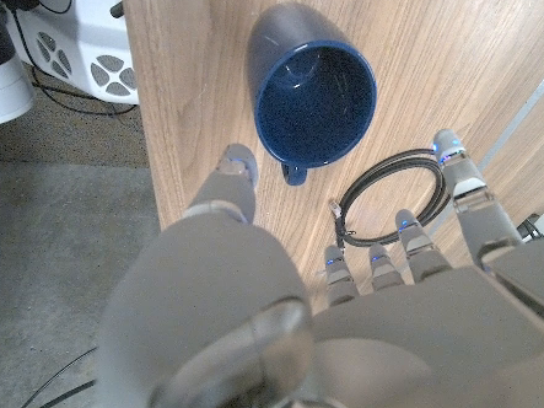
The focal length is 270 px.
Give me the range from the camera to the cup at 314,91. 25.2 cm
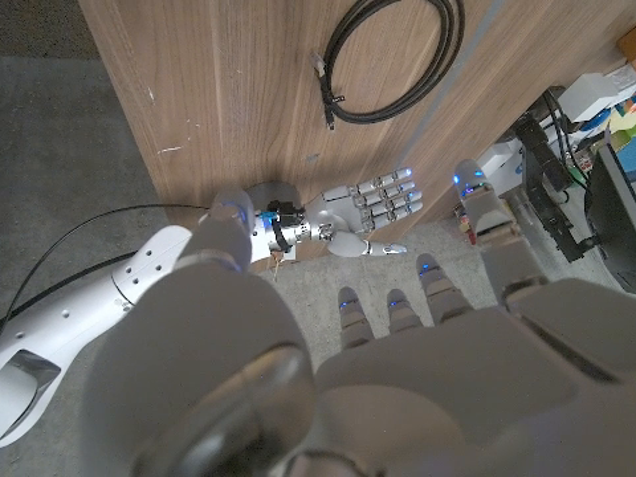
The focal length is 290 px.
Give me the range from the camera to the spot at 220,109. 40.4 cm
